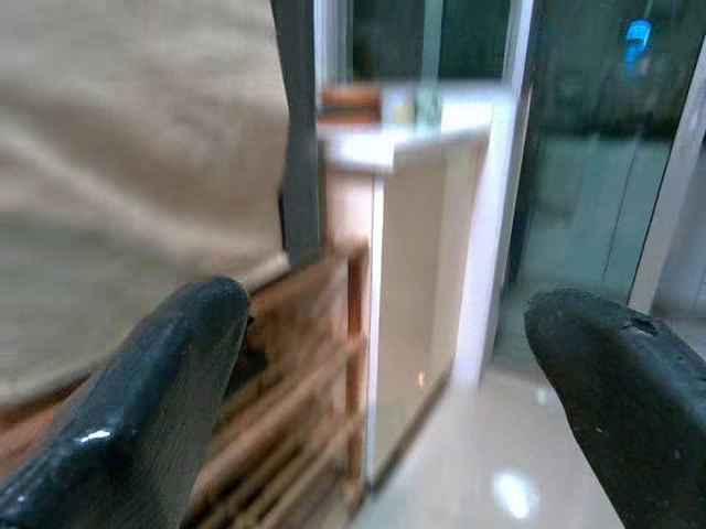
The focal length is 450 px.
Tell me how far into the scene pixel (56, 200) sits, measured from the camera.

33.2 cm.

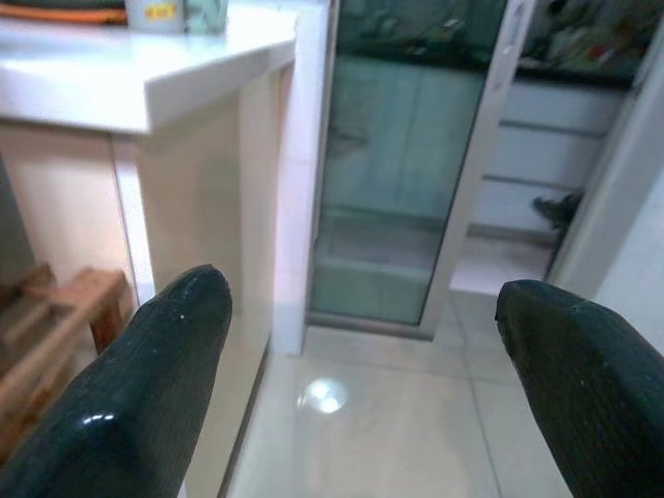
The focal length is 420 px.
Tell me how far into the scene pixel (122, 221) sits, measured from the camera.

37.0 cm.

